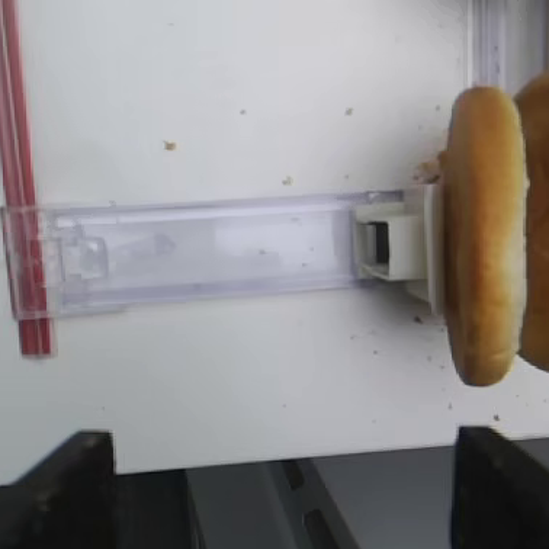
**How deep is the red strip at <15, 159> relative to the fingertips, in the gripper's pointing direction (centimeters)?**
14.4cm

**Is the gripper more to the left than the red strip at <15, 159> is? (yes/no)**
no

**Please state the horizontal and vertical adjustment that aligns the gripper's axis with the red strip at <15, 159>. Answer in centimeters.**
left by 9.0cm, up by 3.1cm

